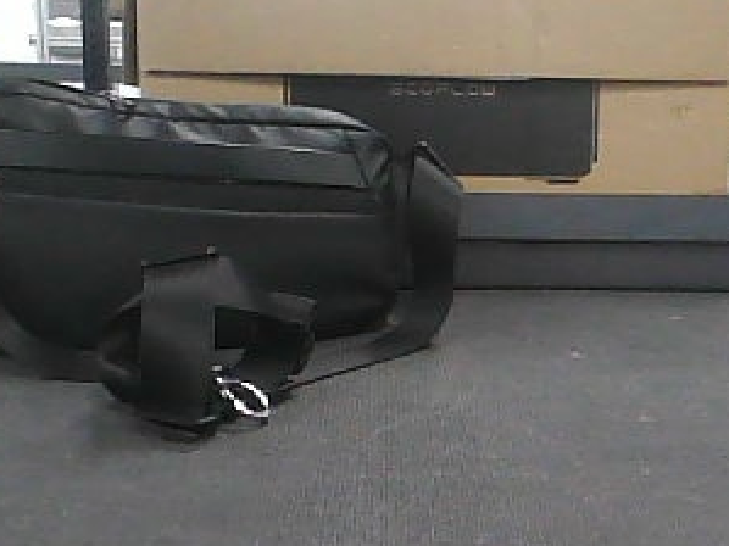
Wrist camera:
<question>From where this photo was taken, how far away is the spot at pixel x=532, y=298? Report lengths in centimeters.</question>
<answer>~88.5 cm</answer>
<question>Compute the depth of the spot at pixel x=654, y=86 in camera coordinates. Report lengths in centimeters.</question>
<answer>~89.3 cm</answer>
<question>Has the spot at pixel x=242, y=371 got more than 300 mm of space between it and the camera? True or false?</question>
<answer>true</answer>
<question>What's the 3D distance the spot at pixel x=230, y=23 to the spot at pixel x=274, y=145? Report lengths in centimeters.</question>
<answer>~15.9 cm</answer>
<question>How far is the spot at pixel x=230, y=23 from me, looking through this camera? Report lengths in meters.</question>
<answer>~0.886 m</answer>
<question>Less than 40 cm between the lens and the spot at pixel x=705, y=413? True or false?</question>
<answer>false</answer>
